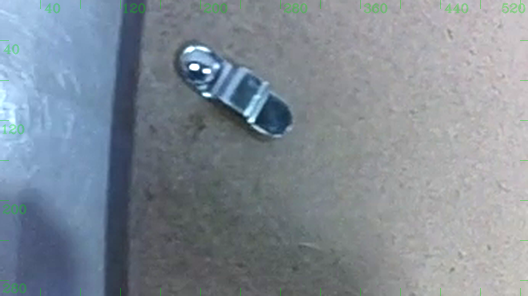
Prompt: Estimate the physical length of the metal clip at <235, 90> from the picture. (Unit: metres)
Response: 0.027

